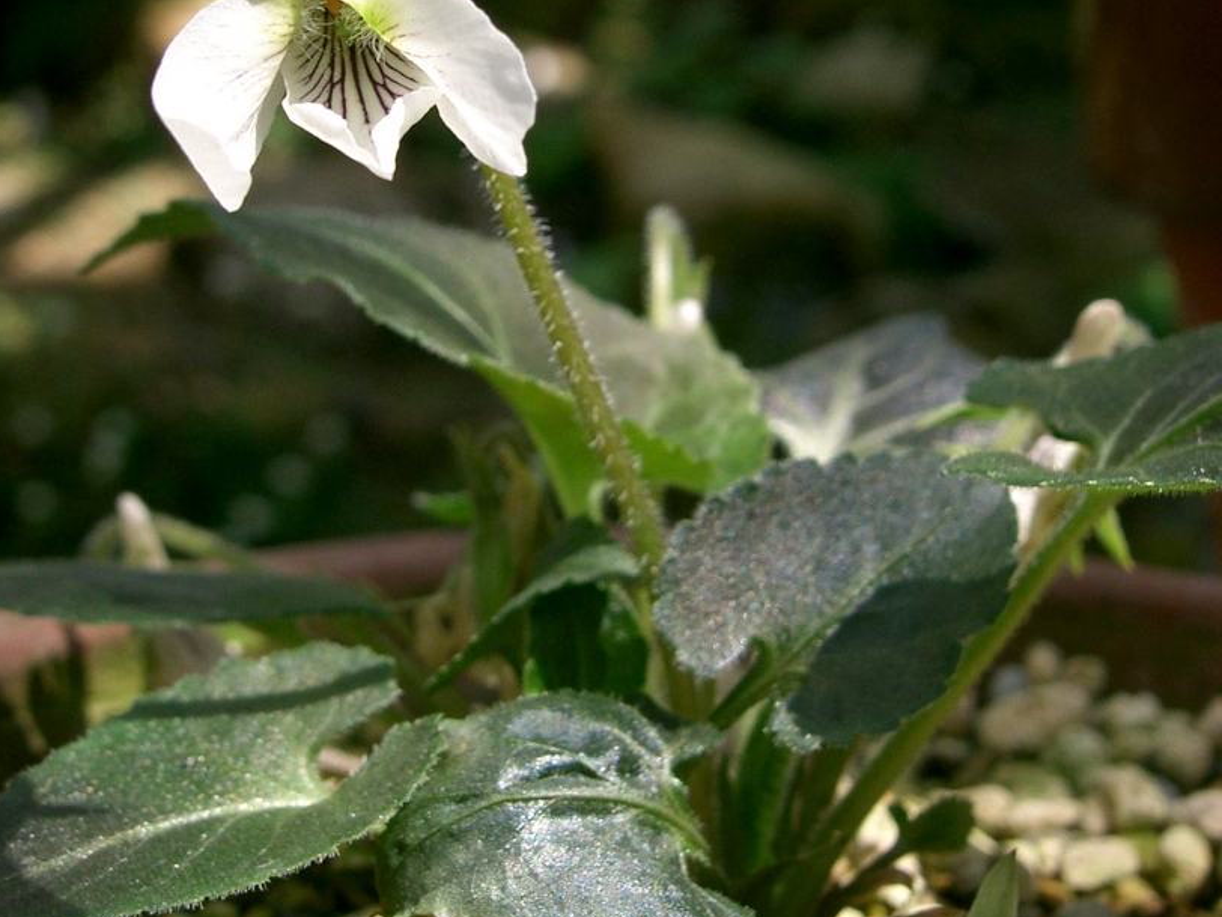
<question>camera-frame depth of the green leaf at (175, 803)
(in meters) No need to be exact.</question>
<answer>Somewhere near 0.11 m.</answer>
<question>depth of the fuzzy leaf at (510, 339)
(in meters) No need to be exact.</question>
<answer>Somewhere near 0.13 m.</answer>
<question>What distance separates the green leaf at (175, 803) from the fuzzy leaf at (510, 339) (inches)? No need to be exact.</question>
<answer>Looks like 1 in.</answer>
